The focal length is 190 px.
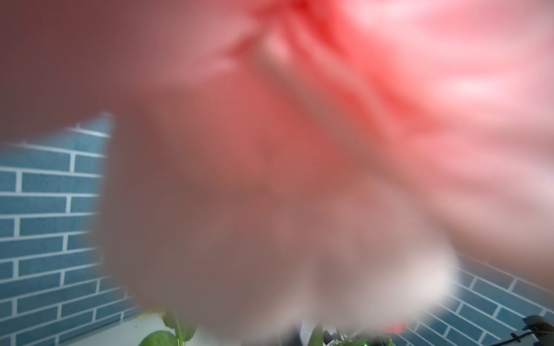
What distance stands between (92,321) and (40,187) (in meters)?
0.350

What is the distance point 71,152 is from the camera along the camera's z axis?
1.238ft

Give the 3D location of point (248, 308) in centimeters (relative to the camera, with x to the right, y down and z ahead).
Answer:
(-0.9, 4.5, 7.6)

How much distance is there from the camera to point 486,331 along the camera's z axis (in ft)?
1.788

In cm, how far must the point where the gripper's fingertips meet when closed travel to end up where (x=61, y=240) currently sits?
54.5

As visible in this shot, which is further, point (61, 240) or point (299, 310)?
point (61, 240)

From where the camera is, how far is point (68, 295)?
44.6 centimetres

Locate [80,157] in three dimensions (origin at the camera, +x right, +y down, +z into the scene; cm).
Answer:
(-38.2, -5.3, 38.8)

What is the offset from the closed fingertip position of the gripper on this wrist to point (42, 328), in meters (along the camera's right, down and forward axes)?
(-0.506, 0.244, 0.330)

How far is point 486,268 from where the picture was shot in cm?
55.3

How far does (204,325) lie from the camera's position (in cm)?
7.1

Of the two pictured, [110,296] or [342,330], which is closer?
[342,330]

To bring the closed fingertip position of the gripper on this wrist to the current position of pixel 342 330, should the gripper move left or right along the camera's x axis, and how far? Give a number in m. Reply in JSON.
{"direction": "right", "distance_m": 0.032}

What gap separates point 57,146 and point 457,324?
1094 mm

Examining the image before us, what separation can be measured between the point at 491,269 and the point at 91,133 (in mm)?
1048

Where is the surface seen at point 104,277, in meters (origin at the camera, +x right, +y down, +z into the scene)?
(-0.429, 0.222, 0.498)

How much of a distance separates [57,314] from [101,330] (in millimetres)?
113

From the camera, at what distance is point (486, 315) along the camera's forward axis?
21.59 inches

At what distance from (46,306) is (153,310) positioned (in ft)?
1.962

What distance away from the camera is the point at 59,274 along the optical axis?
0.424 metres

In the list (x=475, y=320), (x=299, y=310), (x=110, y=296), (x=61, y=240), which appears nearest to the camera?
(x=299, y=310)

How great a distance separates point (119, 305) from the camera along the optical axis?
0.535 metres

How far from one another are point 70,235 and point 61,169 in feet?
0.459

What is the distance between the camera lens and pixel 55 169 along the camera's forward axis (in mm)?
369

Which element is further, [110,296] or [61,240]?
[110,296]

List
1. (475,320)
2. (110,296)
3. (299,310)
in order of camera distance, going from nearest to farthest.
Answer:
(299,310)
(110,296)
(475,320)
